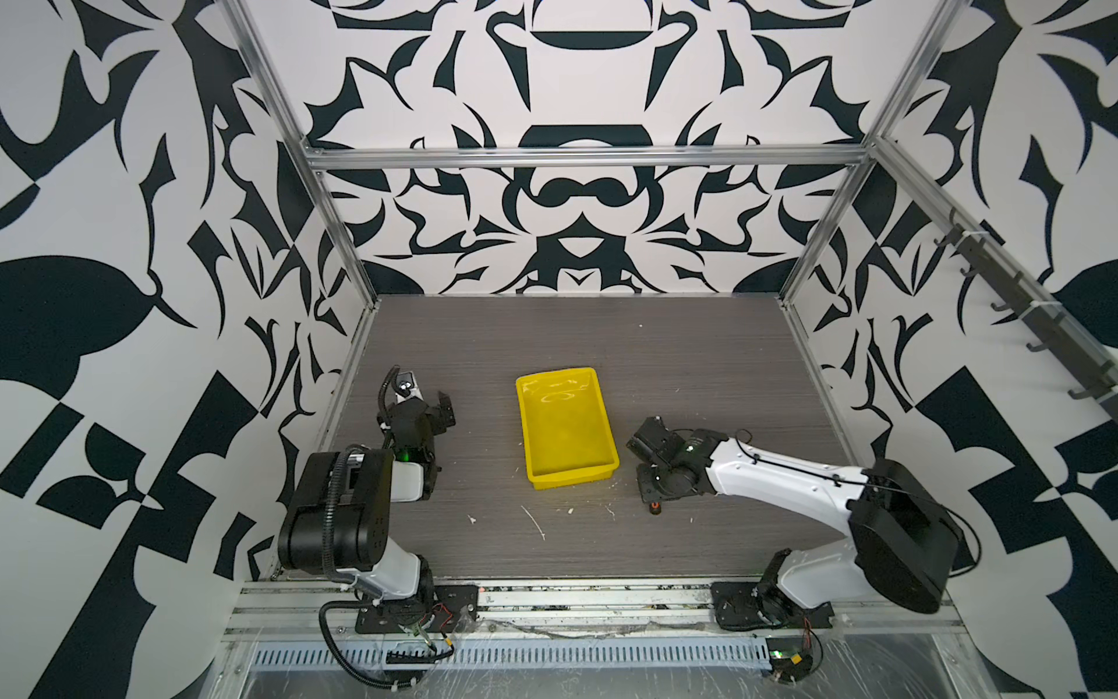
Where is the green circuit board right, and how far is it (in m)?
(790, 661), 0.712 m
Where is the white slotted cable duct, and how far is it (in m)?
(711, 653), 0.716 m
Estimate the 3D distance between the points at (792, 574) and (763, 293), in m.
0.843
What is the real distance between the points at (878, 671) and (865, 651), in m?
0.029
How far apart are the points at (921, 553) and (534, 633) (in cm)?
56.7
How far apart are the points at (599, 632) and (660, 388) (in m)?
0.514
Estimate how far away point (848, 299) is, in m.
1.033
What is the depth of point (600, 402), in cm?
93.7
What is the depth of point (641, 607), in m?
0.766
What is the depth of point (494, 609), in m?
0.766
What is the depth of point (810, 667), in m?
0.705
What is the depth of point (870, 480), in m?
0.471
